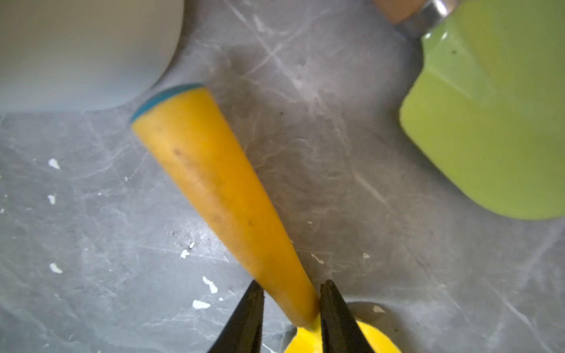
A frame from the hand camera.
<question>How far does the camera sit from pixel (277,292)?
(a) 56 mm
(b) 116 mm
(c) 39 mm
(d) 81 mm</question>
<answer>d</answer>
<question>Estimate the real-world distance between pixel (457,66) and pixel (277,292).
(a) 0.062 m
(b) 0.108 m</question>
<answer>b</answer>
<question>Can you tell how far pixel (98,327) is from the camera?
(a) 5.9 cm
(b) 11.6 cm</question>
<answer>b</answer>
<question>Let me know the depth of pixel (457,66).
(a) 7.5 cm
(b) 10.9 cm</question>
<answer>a</answer>
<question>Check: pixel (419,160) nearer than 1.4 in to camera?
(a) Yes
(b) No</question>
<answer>b</answer>
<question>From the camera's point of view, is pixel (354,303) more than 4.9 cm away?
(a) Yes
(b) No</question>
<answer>a</answer>
